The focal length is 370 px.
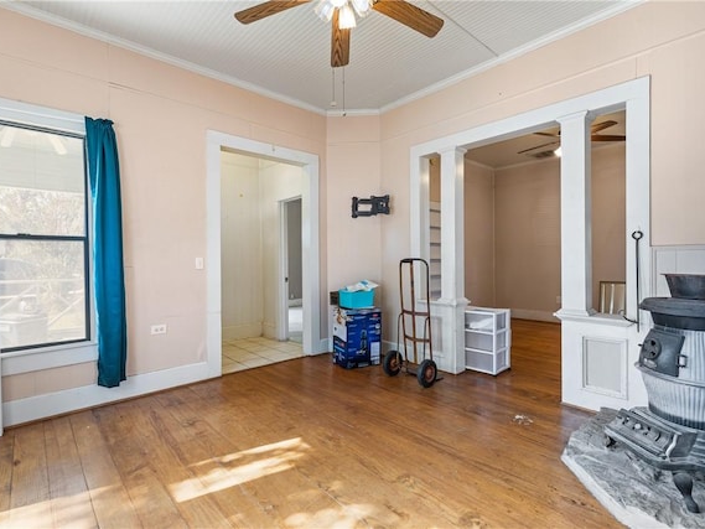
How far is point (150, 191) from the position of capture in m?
3.59

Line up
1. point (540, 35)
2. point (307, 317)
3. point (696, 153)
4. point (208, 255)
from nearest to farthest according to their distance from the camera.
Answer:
point (696, 153) < point (540, 35) < point (208, 255) < point (307, 317)

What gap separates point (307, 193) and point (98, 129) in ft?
7.65

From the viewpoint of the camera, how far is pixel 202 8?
2.97m

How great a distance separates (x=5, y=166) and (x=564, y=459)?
4.54 meters

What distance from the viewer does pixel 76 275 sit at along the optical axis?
3.27 metres

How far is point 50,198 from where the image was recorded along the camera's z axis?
3132 mm

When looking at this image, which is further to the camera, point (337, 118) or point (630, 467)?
point (337, 118)

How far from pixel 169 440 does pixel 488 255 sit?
22.0 feet

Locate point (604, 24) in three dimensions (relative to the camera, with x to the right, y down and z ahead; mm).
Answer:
(2072, -1978, 2984)

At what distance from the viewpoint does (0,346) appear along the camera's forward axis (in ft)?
9.44

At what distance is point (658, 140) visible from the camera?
106 inches

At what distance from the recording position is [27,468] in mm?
2297

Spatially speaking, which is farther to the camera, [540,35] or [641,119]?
[540,35]

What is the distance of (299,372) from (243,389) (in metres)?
0.73

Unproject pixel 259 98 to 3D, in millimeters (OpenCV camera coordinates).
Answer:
(-1106, -1980, 4390)

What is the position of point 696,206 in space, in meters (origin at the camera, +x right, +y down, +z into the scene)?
(2.41, -0.41, 2.53)

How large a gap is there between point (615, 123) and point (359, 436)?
4447 millimetres

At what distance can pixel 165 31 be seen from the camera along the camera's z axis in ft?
10.8

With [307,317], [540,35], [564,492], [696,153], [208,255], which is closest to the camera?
[564,492]

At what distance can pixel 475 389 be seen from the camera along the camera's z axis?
3.58 meters

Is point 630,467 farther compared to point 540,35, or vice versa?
point 540,35

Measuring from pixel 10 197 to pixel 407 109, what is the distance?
4.03 m
